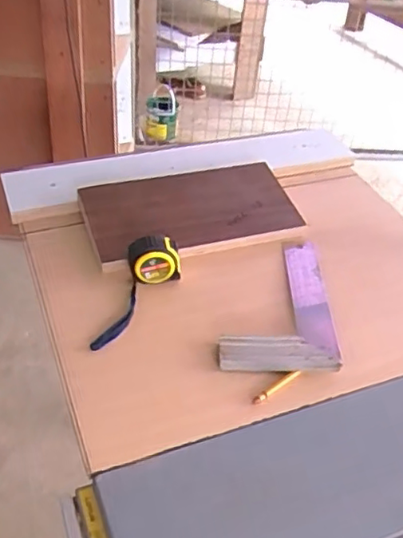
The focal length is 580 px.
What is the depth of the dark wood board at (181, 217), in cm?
84.6
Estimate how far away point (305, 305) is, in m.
0.728
